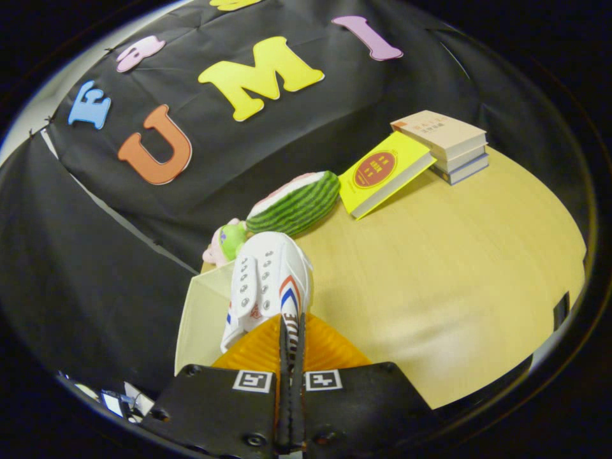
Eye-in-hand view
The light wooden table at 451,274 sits 31.3 centimeters from the camera.
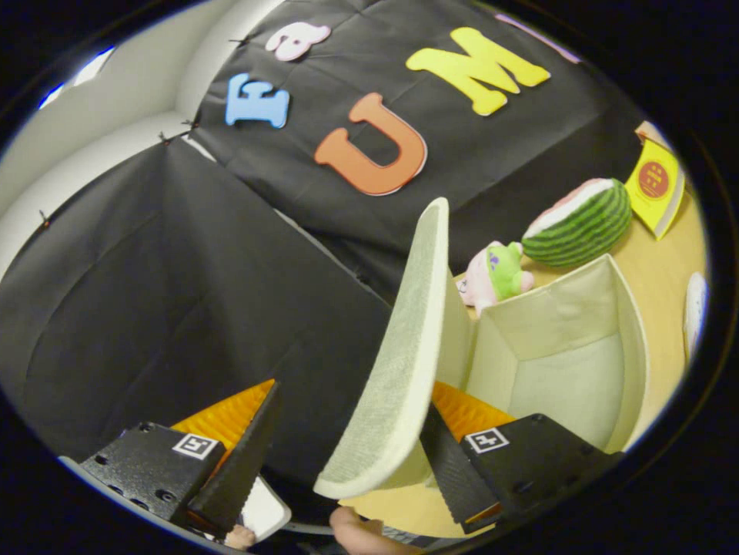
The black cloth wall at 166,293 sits 47.7 centimeters from the camera.
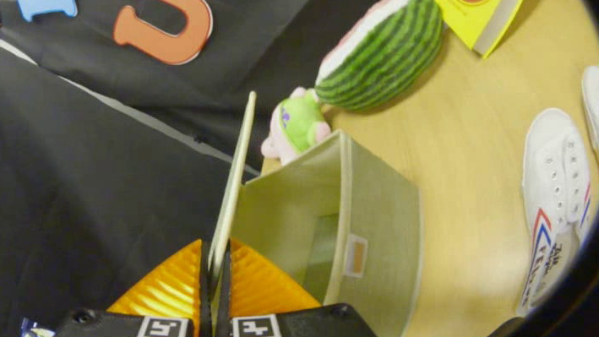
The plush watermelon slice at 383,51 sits 38.2 centimeters from the camera.
